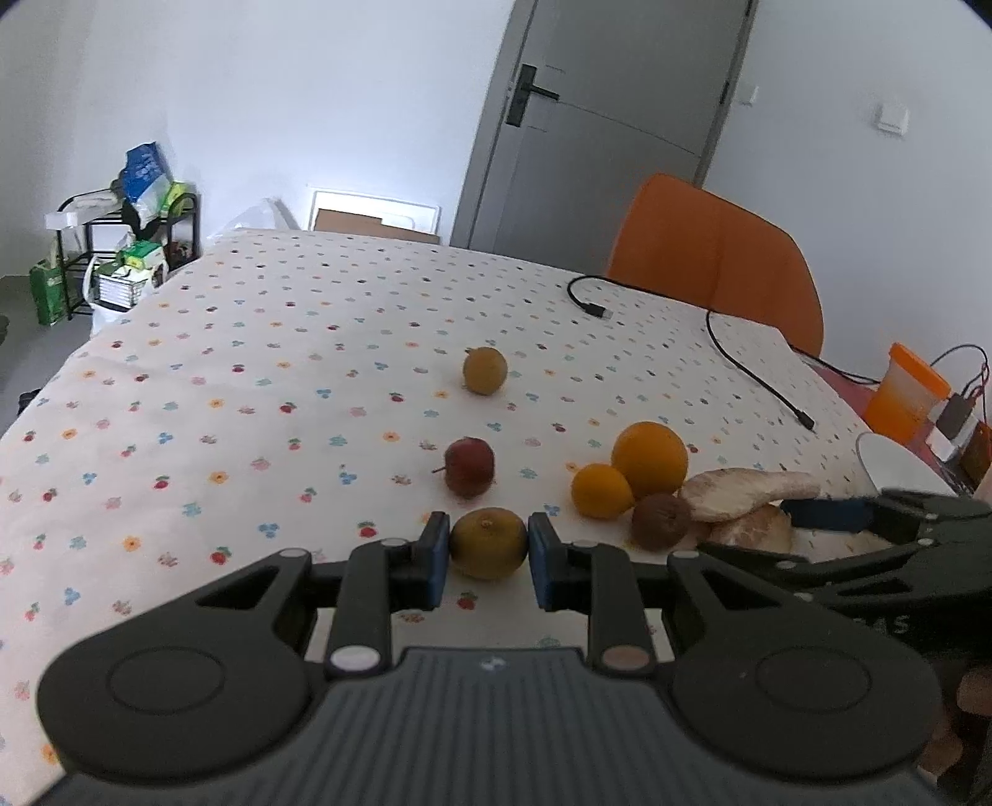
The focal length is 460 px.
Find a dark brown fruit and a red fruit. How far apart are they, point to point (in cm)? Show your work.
Dark brown fruit: pixel (661, 521), depth ≈ 18.0 cm
Red fruit: pixel (470, 467), depth ≈ 18.2 cm
Gap across the image ≈ 8.3 cm
Depth gap = 18.2 − 18.0 = 0.2 cm
Distance = √(gap across the image² + depth gap²) = √(8.3² + 0.2²) = 8.3 cm
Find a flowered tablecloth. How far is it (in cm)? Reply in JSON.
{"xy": [248, 385], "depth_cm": 20.8}
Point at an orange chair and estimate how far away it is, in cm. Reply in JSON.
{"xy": [720, 261], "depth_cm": 70.3}
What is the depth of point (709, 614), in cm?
6.7
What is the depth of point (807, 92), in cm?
89.8
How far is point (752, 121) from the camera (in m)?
1.174
